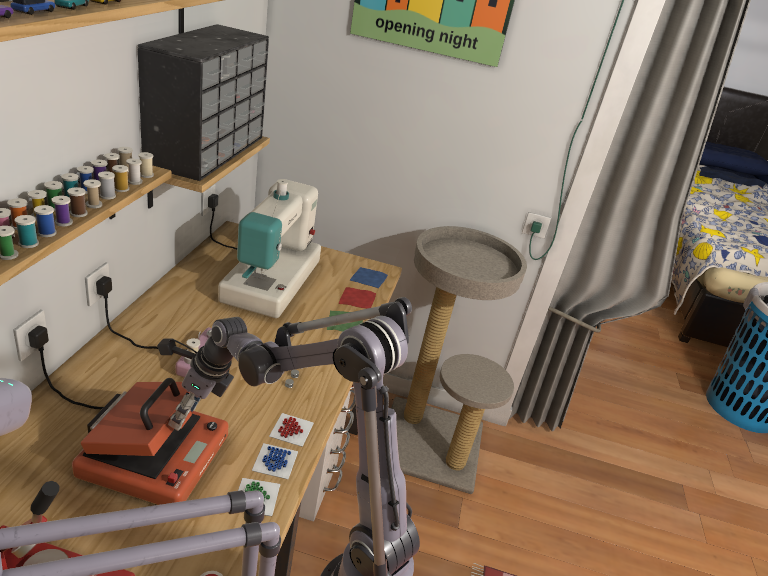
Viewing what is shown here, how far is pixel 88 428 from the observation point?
3.945 ft

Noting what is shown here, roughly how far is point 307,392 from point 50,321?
0.607 metres

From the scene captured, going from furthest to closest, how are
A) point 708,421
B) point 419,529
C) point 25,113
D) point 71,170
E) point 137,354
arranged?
point 708,421 → point 419,529 → point 137,354 → point 71,170 → point 25,113

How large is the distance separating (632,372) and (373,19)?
223.8 cm

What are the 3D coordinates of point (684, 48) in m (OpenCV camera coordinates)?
(0.930, -0.741, 1.888)

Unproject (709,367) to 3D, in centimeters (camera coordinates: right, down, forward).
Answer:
(179.9, 43.9, 337.2)

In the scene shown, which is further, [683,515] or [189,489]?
[683,515]

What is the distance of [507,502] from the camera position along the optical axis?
91.75 inches

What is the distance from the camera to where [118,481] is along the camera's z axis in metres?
1.164

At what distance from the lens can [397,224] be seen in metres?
2.343

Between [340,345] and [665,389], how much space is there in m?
2.811

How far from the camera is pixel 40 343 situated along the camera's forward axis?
4.288 ft

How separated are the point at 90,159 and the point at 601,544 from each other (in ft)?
6.880

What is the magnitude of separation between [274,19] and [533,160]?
39.65 inches

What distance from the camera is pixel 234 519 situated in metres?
1.182

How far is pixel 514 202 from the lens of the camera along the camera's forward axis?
2.194 m

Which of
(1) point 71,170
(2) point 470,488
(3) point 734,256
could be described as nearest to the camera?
(1) point 71,170

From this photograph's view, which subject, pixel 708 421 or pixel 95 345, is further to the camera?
pixel 708 421

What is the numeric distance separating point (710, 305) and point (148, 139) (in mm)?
3082

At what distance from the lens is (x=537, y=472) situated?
2.488m

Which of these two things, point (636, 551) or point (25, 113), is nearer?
point (25, 113)

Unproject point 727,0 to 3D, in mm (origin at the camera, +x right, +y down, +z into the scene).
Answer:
(1014, -849, 1802)

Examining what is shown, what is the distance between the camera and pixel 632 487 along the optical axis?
98.75 inches
